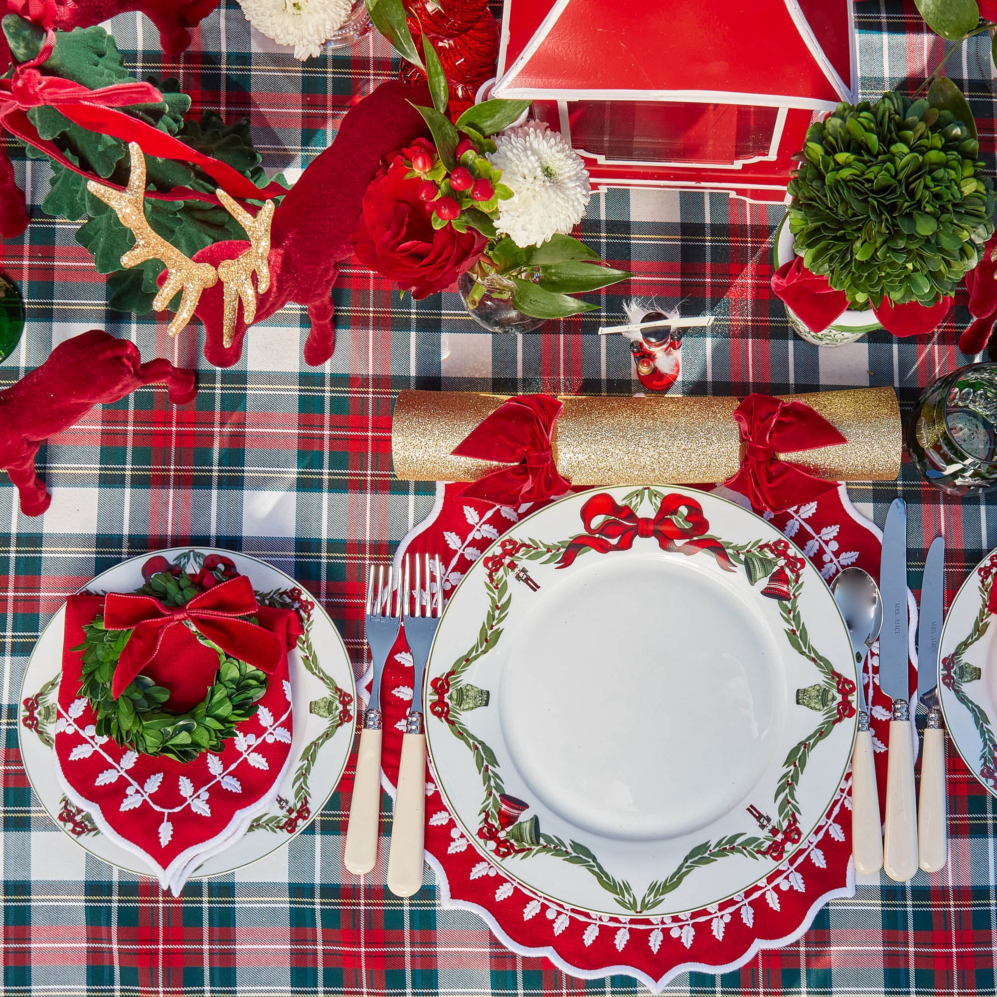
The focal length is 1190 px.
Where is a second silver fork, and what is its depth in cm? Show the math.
Position in the image: (370, 732)
Opposite edges: (358, 872), (385, 567)
Apparent size = √((385 - 358)² + (872 - 567)²) = 306 px
Physical size ≈ 19.0 cm
Distance from the camera = focal length · physical size / apparent size = 1190 · 19.0 / 306 = 73.9 cm
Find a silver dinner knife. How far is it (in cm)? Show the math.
Position in the image: (900, 696)
Opposite edges: (894, 498), (900, 881)
Apparent size = √((900 - 894)² + (881 - 498)²) = 383 px
Physical size ≈ 23.7 cm
Distance from the camera = focal length · physical size / apparent size = 1190 · 23.7 / 383 = 73.6 cm
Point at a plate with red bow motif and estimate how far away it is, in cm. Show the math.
Position in the image: (641, 701)
Opposite edges: (479, 850), (799, 551)
Apparent size = √((799 - 479)² + (850 - 551)²) = 438 px
Physical size ≈ 27.3 cm
Distance from the camera = focal length · physical size / apparent size = 1190 · 27.3 / 438 = 74.2 cm
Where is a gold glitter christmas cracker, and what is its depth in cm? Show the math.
Position in the image: (646, 435)
Opposite edges: (391, 435), (897, 435)
Apparent size = 897 - 391 = 506 px
Physical size ≈ 30.8 cm
Distance from the camera = focal length · physical size / apparent size = 1190 · 30.8 / 506 = 72.4 cm
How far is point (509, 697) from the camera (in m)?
0.746
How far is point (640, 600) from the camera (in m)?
0.751
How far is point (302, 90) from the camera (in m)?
0.760
